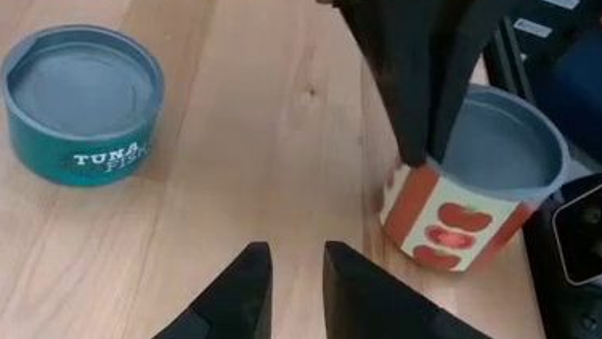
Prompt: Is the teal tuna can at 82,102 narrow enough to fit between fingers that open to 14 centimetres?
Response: yes

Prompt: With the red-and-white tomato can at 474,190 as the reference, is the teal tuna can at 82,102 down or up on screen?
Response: up

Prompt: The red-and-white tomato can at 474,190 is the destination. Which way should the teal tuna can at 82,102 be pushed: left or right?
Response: right

